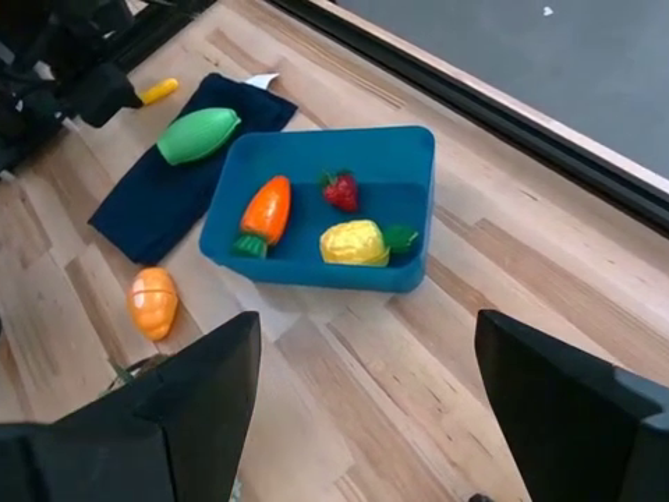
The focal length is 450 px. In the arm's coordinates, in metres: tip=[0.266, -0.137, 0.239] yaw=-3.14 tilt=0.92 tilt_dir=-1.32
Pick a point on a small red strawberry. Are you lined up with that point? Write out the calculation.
Small red strawberry: pixel (339, 186)
Going straight down, the gripper lands at: (454, 446)
Offset right in the image ≈ -0.070 m
Offset up in the image ≈ 0.213 m
Image right, in the arm's axes = (cos(yaw), sin(yaw)) = (cos(-3.14), sin(-3.14)) = (-1.000, -0.002)
Image up, in the arm's axes = (-sin(yaw), cos(yaw)) = (0.002, -1.000)
Move = offset right × image right + offset up × image up = -0.070 × (-1.000, -0.002) + 0.213 × (0.002, -1.000) = (0.070, -0.213) m
New position = tip + move = (0.266, -0.137) + (0.070, -0.213) = (0.336, -0.350) m
Distance to move = √(0.070² + (-0.213)²) = 0.224 m
Lined up (within 0.02 m)? 0.224 ≥ 0.02, so no
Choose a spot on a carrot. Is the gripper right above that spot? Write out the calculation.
Carrot: pixel (264, 221)
Going straight down, the gripper lands at: (454, 446)
Offset right in the image ≈ -0.139 m
Offset up in the image ≈ 0.187 m
Image right, in the arm's axes = (cos(yaw), sin(yaw)) = (cos(-3.14), sin(-3.14)) = (-1.000, -0.002)
Image up, in the arm's axes = (-sin(yaw), cos(yaw)) = (0.002, -1.000)
Move = offset right × image right + offset up × image up = -0.139 × (-1.000, -0.002) + 0.187 × (0.002, -1.000) = (0.139, -0.187) m
New position = tip + move = (0.266, -0.137) + (0.139, -0.187) = (0.405, -0.324) m
Distance to move = √(0.139² + (-0.187)²) = 0.233 m
Lined up (within 0.02 m)? 0.233 ≥ 0.02, so no
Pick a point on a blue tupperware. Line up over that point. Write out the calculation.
Blue tupperware: pixel (385, 154)
Going straight down, the gripper lands at: (454, 446)
Offset right in the image ≈ -0.025 m
Offset up in the image ≈ 0.231 m
Image right, in the arm's axes = (cos(yaw), sin(yaw)) = (cos(-3.14), sin(-3.14)) = (-1.000, -0.002)
Image up, in the arm's axes = (-sin(yaw), cos(yaw)) = (0.002, -1.000)
Move = offset right × image right + offset up × image up = -0.025 × (-1.000, -0.002) + 0.231 × (0.002, -1.000) = (0.025, -0.231) m
New position = tip + move = (0.266, -0.137) + (0.025, -0.231) = (0.291, -0.368) m
Distance to move = √(0.025² + (-0.231)²) = 0.232 m
Lined up to begin with (within 0.02 m)? 0.232 ≥ 0.02, so no
